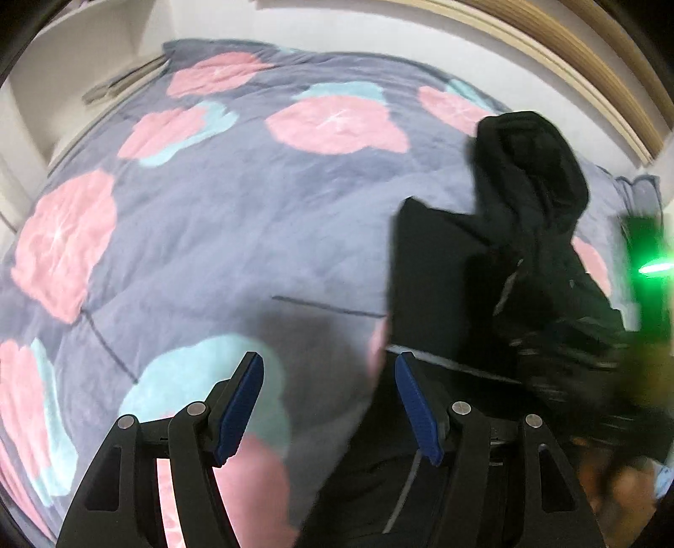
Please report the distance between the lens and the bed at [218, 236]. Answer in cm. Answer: 27.9
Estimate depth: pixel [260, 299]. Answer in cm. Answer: 25.4
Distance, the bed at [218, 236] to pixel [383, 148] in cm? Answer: 28.0
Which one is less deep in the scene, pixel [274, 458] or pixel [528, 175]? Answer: pixel [274, 458]
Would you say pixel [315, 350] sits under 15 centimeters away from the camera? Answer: No.
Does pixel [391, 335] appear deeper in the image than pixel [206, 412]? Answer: Yes.
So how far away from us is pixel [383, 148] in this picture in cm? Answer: 36.4
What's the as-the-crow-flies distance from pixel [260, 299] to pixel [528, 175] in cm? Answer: 50.2
